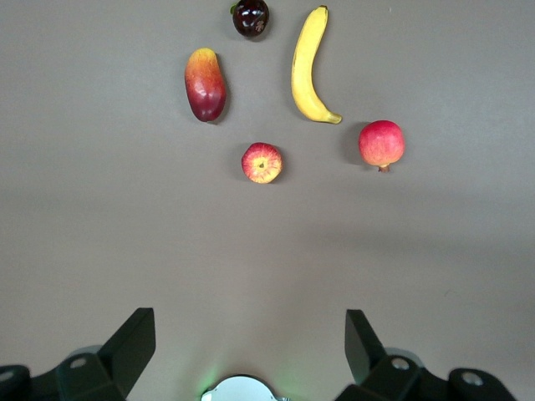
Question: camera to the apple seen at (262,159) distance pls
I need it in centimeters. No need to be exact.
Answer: That's 56cm.

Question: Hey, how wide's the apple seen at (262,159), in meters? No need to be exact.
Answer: I'd put it at 0.07m.

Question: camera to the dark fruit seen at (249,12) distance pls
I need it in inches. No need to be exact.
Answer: It's about 20in away.

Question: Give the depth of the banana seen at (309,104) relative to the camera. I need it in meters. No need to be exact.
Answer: Approximately 0.56m.

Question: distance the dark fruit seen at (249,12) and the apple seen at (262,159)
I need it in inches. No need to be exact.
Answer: Somewhere around 9in.

